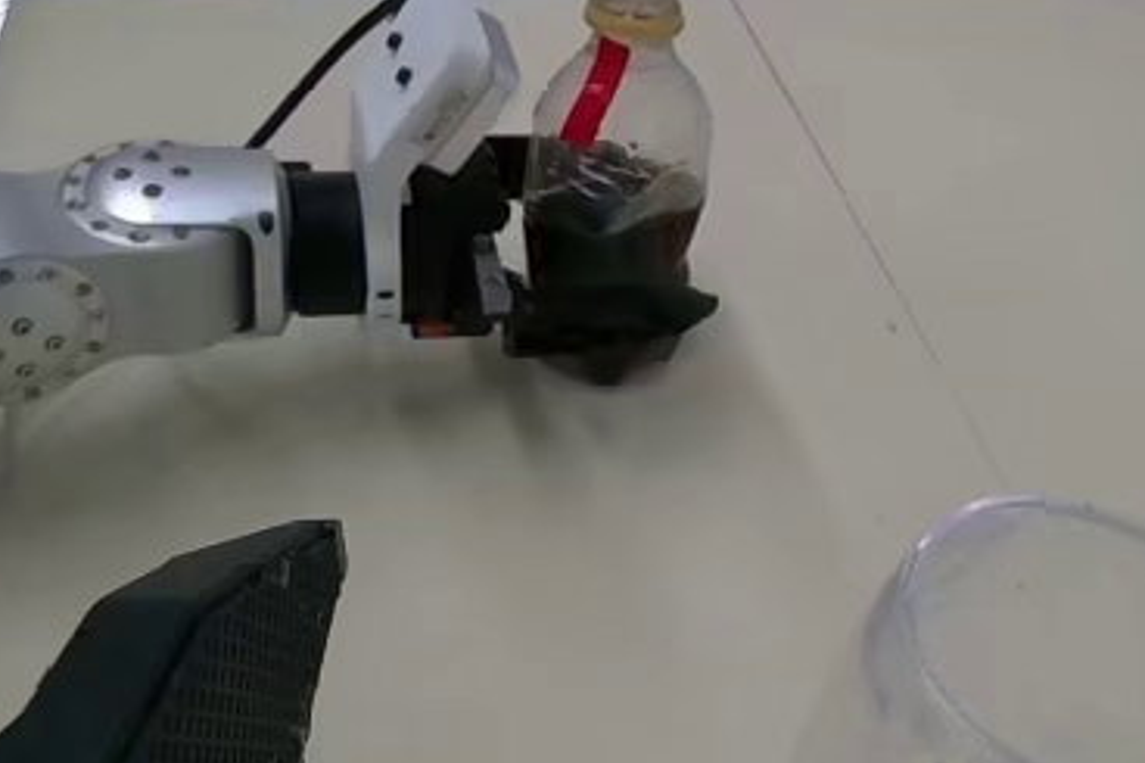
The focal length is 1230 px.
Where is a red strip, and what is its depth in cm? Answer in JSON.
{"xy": [608, 63], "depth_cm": 39.8}
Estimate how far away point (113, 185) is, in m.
0.370
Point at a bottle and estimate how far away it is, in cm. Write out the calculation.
Pixel: (617, 191)
Endpoints: (535, 117), (712, 136)
Apparent size = √((712 − 535)² + (136 − 117)²) = 178 px
Physical size ≈ 6.1 cm
Distance from the camera = focal length × physical size ÷ apparent size = 1230 × 6.1 ÷ 178 = 42.2 cm
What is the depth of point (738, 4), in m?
0.724
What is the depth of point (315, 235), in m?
0.387
